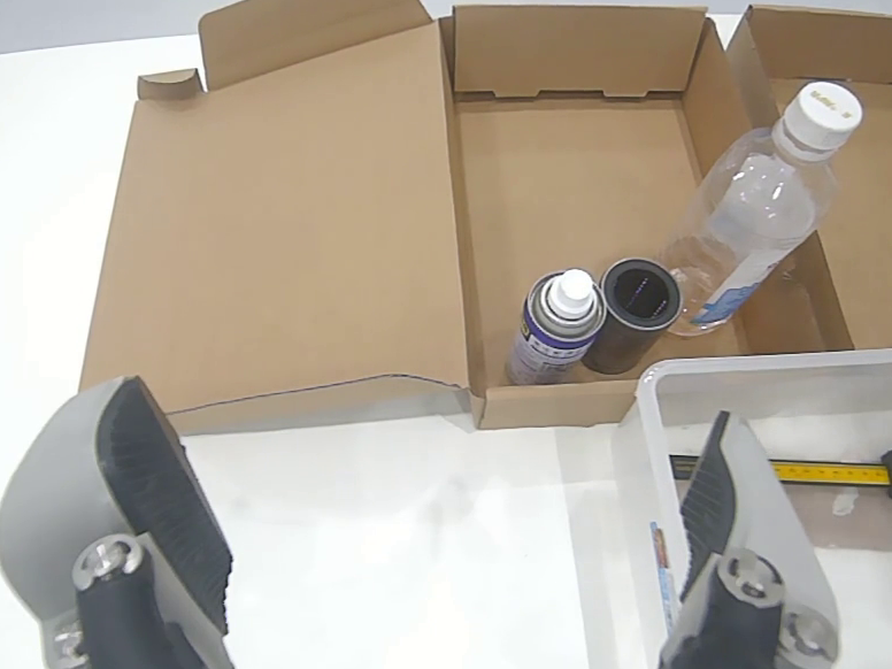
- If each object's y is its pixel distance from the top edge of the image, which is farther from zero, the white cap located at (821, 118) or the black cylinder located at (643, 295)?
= the black cylinder
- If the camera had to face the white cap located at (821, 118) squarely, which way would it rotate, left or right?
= right
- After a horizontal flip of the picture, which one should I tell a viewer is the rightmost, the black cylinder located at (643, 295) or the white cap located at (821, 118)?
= the black cylinder
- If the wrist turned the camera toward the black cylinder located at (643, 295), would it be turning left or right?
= right
